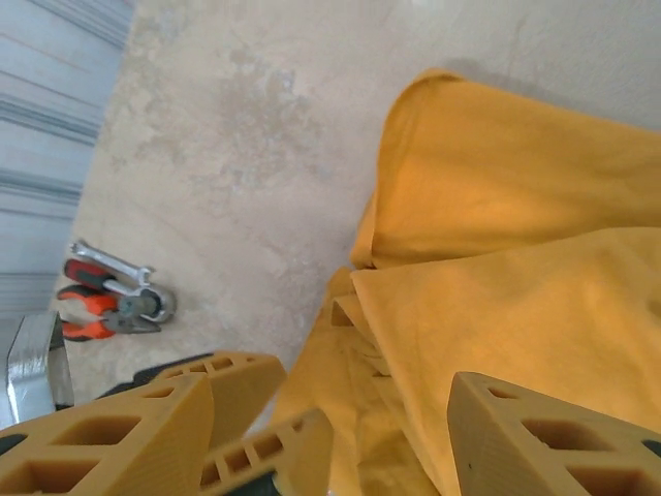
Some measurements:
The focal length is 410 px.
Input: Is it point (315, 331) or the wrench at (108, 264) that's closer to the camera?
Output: point (315, 331)
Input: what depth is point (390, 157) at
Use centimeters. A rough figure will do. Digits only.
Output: 24
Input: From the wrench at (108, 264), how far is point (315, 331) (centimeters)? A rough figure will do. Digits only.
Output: 24
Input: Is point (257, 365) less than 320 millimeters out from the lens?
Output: Yes
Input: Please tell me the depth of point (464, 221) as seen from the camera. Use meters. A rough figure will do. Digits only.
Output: 0.22
